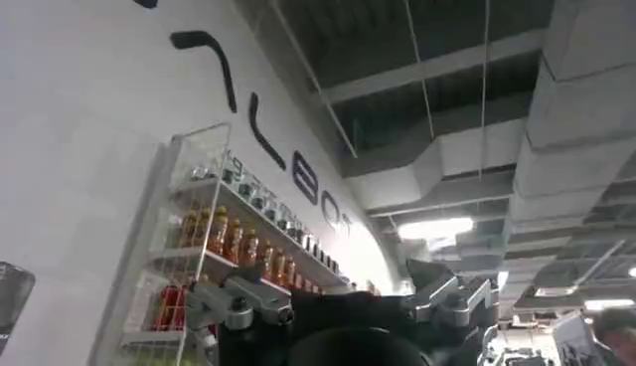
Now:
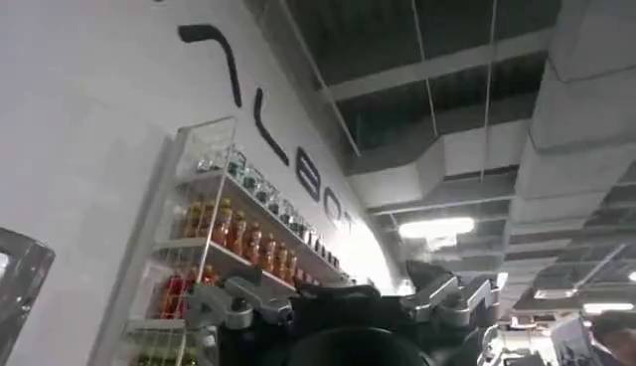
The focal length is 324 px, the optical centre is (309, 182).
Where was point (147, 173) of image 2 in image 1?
[141, 183]
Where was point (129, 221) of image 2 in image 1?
[123, 232]
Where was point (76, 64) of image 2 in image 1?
[66, 74]
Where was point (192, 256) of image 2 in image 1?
[187, 265]
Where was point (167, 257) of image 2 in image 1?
[162, 267]
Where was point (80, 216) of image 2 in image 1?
[73, 228]
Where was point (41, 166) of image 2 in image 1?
[31, 179]
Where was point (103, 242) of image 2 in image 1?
[97, 254]
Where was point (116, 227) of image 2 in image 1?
[110, 238]
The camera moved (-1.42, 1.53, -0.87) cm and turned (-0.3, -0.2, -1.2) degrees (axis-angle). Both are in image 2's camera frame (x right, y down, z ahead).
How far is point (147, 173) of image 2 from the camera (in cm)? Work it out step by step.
In image 1: (141, 183)
Lens distortion: small
Corrected for the turn = (141, 183) rotated by (0.3, 0.2, 1.2) degrees = (142, 178)
Shift in x = 142 − 147 = -5 px, too small to triangulate
Estimated depth ≈ 122.5 cm
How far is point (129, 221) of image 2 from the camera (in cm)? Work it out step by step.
In image 1: (123, 232)
Lens distortion: small
Corrected for the turn = (123, 232) rotated by (0.3, 0.2, 1.2) degrees = (124, 226)
Shift in x = 124 − 129 = -5 px, too small to triangulate
Estimated depth ≈ 112.0 cm
